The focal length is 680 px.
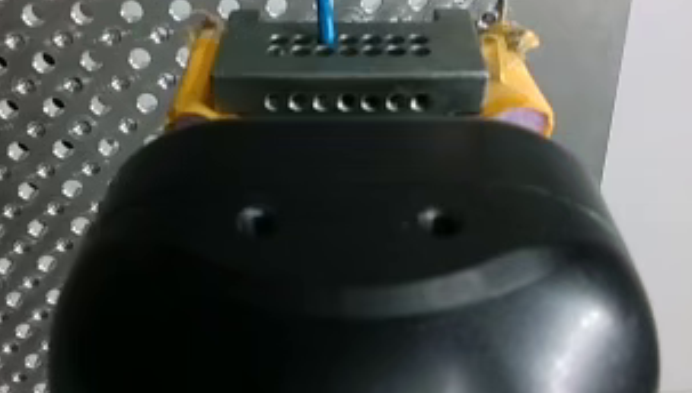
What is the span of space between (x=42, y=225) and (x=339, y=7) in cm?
17.5

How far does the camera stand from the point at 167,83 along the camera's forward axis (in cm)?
30.0

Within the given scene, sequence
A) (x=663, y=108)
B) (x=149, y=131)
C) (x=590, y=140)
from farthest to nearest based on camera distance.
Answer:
(x=663, y=108) > (x=590, y=140) > (x=149, y=131)

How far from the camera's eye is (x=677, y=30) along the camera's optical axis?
0.848m

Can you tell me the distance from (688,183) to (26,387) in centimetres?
90.9

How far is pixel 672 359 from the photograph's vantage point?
4.296 ft

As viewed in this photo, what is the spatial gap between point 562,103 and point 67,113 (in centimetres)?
22.5

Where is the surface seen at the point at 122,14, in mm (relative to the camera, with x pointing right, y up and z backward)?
(-94, 76, -283)

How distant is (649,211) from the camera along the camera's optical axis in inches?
40.30

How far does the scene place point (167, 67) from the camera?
294 millimetres

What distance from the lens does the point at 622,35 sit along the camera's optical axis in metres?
0.307

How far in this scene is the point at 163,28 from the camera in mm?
289

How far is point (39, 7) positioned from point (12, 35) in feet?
0.060

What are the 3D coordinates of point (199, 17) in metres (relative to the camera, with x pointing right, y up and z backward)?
(-0.062, 0.076, -0.285)

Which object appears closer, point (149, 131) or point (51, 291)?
point (149, 131)

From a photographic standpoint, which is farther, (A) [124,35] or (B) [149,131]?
(B) [149,131]

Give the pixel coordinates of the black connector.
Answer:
(343,65)

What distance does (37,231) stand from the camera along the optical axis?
1.074ft
